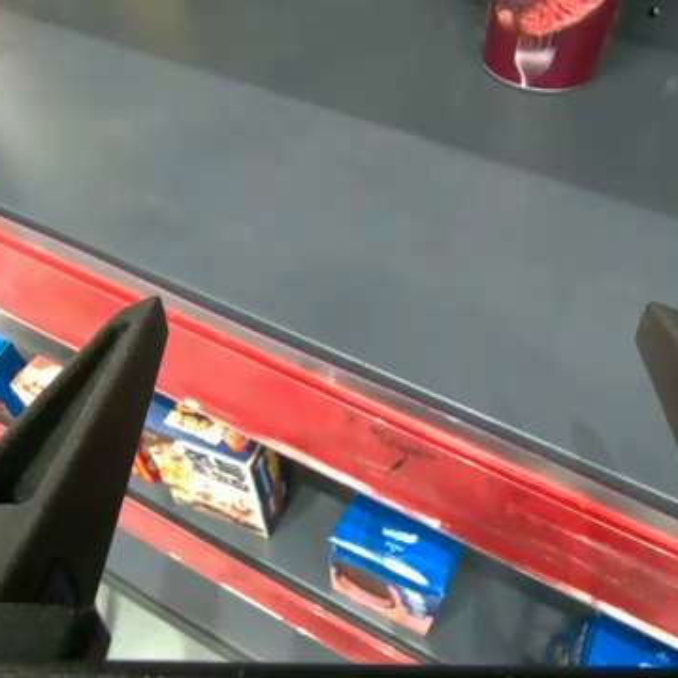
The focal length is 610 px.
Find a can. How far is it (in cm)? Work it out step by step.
Position in the image: (547, 34)
Edges: (484, 46), (603, 46)
Apparent size = 603 − 484 = 119 px
Real size ≈ 6.7 cm
Distance = focal length × real size / apparent size = 610 × 6.7 / 119 = 34.3 cm
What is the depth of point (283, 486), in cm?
59.3
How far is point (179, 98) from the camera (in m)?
0.351
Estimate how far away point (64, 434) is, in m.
0.087
